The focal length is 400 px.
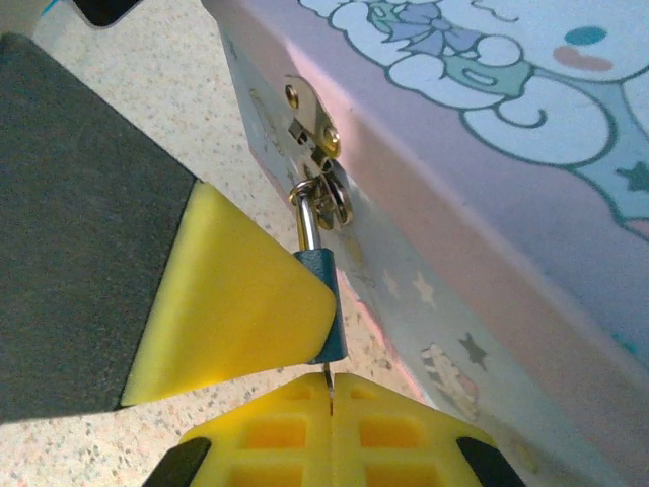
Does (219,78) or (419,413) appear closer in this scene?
(419,413)

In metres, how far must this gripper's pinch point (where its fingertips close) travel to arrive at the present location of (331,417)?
0.023

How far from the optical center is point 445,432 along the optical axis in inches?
2.56

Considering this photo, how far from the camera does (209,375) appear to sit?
6.1cm

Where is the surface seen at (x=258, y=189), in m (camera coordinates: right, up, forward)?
(-0.037, 0.032, 0.217)

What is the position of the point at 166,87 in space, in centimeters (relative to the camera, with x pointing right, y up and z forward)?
(-11.8, 11.9, 29.3)

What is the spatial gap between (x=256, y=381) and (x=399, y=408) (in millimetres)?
109

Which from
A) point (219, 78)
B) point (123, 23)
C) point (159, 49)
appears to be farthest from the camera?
point (123, 23)

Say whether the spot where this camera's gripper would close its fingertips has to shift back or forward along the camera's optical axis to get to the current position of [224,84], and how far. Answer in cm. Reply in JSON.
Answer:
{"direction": "forward", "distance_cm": 17.7}

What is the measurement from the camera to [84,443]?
0.607ft

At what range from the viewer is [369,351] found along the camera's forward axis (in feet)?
0.518

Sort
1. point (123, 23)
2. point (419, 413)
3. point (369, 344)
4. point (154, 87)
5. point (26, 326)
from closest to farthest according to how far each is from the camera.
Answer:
point (26, 326) → point (419, 413) → point (369, 344) → point (154, 87) → point (123, 23)

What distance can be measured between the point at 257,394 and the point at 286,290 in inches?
4.39

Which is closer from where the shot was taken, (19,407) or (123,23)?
(19,407)

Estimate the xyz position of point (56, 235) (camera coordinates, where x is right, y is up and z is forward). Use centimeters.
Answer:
(-3.5, 0.2, 5.2)

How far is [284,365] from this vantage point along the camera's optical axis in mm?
75

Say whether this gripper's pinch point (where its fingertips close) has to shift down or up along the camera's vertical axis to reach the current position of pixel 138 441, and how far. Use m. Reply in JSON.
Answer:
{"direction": "down", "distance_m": 0.052}

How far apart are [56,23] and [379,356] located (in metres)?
0.506

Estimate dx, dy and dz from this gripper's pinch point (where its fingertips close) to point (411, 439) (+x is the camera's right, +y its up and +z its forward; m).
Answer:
(0.014, 0.000, -0.022)

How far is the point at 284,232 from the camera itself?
0.649ft

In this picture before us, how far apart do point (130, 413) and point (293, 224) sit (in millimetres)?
117

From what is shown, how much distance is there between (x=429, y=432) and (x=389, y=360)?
0.090 m

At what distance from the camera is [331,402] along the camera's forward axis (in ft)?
0.251

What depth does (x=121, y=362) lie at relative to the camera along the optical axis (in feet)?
0.178

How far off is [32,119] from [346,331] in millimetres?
133

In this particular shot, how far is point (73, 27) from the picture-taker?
1.335 feet

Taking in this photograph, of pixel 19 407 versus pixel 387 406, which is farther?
pixel 387 406
